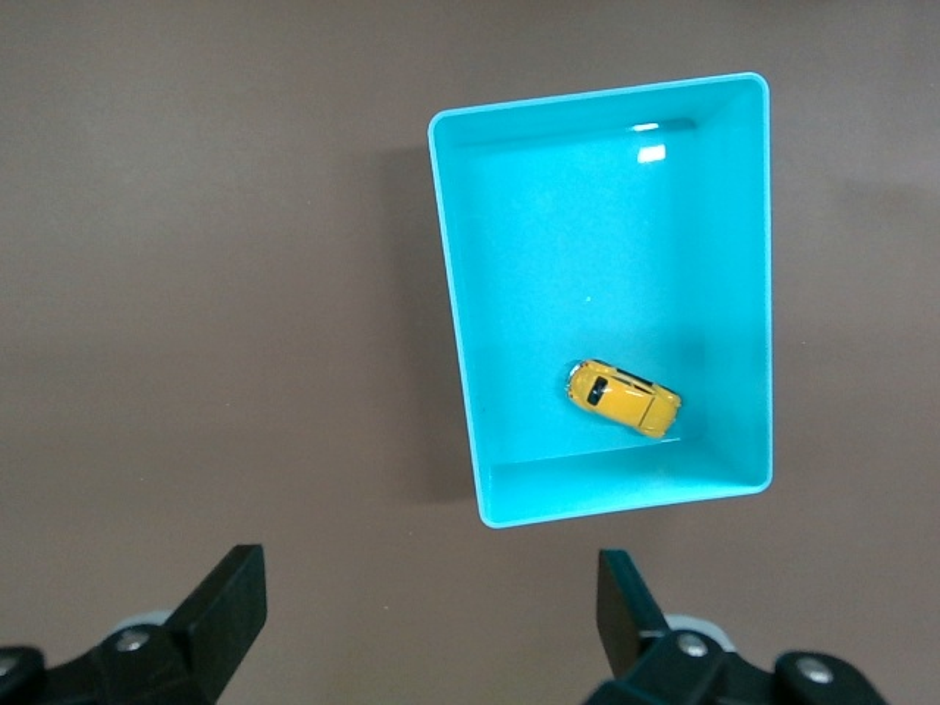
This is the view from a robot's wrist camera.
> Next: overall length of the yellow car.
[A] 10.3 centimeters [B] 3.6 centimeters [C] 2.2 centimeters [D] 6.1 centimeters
[A]
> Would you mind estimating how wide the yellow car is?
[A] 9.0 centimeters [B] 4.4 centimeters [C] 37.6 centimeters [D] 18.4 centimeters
[B]
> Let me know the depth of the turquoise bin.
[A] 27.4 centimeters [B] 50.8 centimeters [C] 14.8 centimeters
[B]
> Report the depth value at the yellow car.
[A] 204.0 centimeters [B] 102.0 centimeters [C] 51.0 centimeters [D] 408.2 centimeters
[C]
